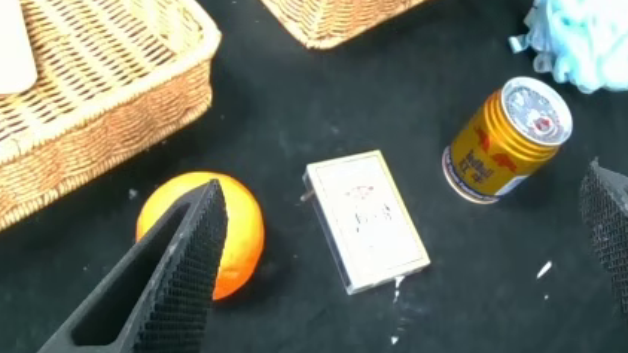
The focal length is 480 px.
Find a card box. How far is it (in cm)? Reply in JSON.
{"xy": [366, 219], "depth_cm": 34.7}
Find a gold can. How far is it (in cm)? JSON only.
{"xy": [506, 140], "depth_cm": 34.6}
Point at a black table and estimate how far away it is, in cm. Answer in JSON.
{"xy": [523, 341], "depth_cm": 36.2}
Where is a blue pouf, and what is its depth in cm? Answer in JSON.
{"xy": [604, 21], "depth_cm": 44.5}
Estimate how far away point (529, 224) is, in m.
0.414
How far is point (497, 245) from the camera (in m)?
0.394
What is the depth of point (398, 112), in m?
0.421
